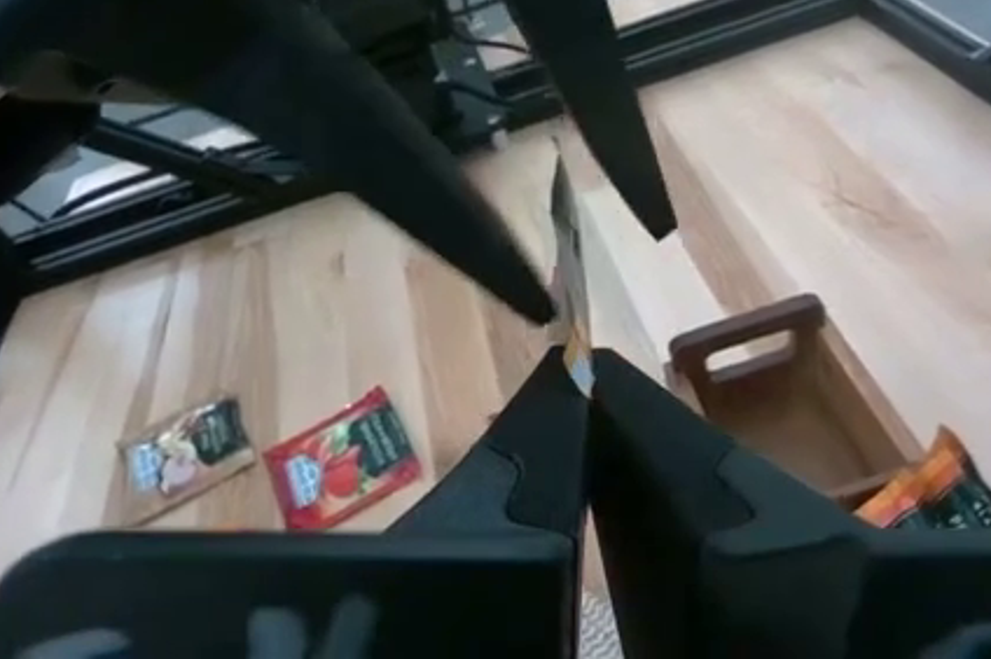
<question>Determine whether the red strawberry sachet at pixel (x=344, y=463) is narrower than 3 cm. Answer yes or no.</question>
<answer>No.</answer>
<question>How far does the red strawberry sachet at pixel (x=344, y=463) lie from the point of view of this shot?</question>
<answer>40.4 cm.</answer>
